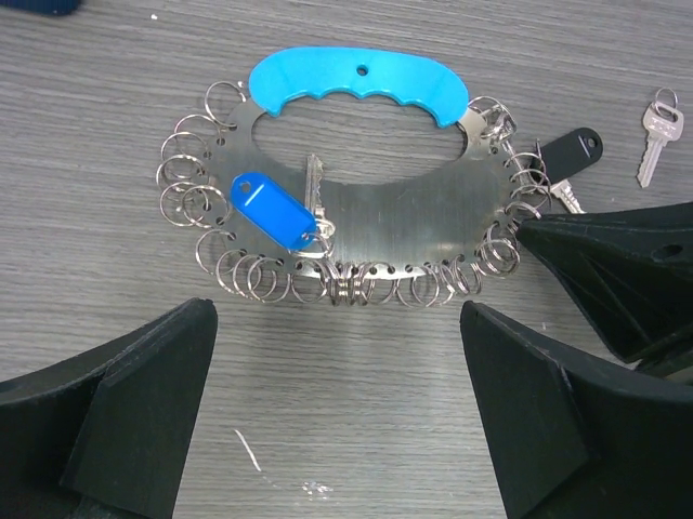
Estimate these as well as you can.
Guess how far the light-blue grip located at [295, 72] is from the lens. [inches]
roughly 8.6 inches
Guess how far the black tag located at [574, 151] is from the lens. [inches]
roughly 9.4 inches
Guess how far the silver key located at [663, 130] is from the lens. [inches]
roughly 9.8 inches
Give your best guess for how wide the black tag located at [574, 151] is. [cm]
roughly 2.2 centimetres
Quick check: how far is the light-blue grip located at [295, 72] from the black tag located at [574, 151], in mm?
roughly 160 millimetres
